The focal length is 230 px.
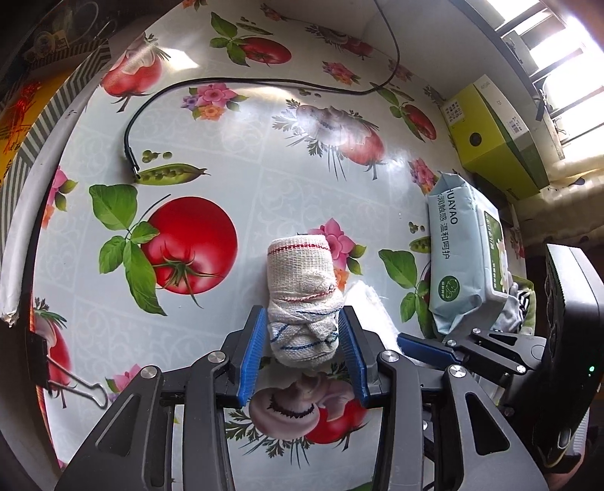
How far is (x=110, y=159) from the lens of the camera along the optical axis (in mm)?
127

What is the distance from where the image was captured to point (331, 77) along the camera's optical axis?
0.753ft

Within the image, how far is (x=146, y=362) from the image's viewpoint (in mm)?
119

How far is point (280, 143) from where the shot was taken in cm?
18.2

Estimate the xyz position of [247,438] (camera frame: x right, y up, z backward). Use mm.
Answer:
(-39, -138, -130)

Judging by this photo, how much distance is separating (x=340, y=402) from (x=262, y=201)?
6.70 inches

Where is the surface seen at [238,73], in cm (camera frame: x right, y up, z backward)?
(-6.5, 18.8, -18.3)

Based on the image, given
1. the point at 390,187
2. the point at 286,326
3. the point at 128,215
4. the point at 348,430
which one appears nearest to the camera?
the point at 286,326

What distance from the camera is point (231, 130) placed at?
6.65 inches

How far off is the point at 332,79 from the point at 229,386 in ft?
1.030

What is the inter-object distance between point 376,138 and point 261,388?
265mm

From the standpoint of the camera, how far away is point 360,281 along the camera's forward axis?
18.2 centimetres

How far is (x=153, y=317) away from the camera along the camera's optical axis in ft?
0.416

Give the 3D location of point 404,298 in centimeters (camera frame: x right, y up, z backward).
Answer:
(9.6, -4.1, -19.7)

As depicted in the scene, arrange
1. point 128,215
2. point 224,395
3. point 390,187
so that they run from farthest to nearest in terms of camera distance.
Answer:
1. point 390,187
2. point 128,215
3. point 224,395

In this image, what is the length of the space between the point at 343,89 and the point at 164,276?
27.8cm

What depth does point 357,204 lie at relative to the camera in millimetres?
197

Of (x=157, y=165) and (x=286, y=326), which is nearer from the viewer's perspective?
(x=286, y=326)

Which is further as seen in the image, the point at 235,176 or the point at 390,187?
the point at 390,187

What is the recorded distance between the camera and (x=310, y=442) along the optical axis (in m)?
0.143

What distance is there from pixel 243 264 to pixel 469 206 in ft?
0.691

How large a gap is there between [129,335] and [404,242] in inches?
9.56

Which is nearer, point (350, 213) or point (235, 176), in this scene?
point (235, 176)
